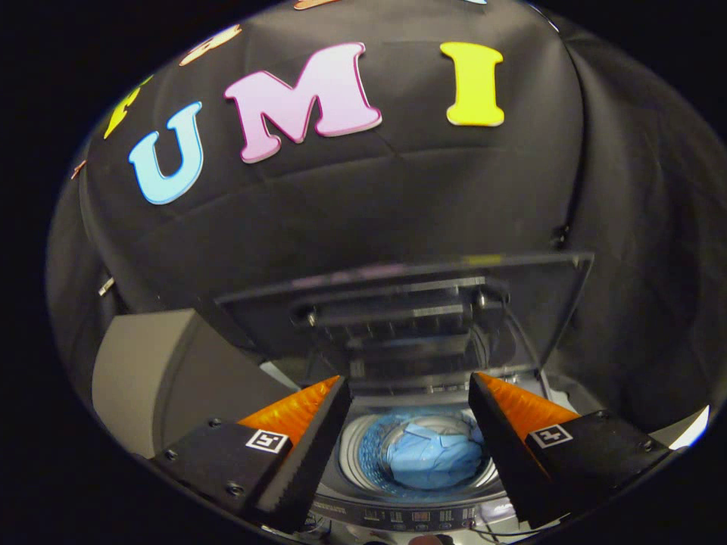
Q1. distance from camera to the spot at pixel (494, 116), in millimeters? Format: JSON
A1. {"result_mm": 426}

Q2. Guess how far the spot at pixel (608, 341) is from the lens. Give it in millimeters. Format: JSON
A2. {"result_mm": 447}

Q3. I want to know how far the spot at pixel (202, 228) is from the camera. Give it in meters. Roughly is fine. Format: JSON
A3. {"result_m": 0.64}

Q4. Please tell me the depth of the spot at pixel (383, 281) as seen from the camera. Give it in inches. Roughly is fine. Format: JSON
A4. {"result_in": 8}

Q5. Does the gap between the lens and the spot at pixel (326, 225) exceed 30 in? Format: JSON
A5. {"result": false}

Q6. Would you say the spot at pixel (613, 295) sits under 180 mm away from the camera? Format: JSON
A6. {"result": false}

